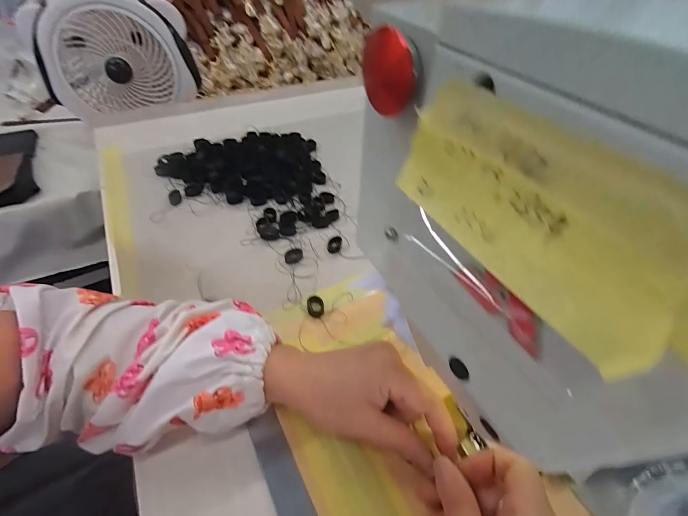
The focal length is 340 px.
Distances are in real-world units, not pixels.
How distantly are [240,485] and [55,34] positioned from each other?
2.385 feet

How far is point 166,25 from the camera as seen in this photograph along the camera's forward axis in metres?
0.582

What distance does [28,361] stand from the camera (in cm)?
21.1

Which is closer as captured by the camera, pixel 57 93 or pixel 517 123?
pixel 517 123

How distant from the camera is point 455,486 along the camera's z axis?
7.75 inches

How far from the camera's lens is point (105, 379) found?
22.1 centimetres

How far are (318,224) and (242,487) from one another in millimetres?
268

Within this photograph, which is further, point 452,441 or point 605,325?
point 452,441

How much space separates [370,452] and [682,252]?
23.4cm

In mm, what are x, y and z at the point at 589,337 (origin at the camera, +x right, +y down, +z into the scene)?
(53, 17, 73)

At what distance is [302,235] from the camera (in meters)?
0.389

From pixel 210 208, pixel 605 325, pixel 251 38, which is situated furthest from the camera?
pixel 251 38

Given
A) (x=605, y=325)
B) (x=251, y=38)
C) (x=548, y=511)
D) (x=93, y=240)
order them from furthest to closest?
(x=251, y=38) → (x=93, y=240) → (x=548, y=511) → (x=605, y=325)

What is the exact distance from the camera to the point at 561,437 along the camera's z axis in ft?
0.334

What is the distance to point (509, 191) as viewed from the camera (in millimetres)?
87

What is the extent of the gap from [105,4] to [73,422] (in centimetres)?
66.5

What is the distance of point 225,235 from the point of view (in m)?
0.391

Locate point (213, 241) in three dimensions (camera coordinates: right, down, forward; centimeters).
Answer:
(-14.9, -1.8, 38.3)

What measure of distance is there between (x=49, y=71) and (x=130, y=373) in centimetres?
65.0

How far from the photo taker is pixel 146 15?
57.4 centimetres

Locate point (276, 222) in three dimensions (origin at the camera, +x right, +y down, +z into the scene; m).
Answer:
(-0.082, -0.043, 0.406)

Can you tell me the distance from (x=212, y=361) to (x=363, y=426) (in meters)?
0.106

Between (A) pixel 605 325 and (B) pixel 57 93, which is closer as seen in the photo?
(A) pixel 605 325
